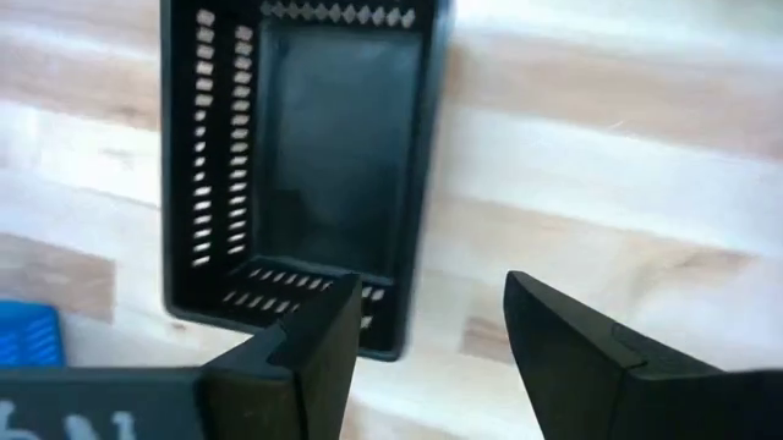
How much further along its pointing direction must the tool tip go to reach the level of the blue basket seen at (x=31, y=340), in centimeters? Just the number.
11.7
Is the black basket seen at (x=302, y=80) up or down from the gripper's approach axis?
up
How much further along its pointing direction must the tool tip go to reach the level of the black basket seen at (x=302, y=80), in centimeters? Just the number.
13.2
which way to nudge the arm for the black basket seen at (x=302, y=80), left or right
left
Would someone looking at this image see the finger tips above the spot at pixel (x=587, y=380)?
yes
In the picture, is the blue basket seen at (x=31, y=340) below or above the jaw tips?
below
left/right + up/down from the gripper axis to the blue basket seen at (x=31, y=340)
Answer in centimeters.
24.8 left, then 10.7 down
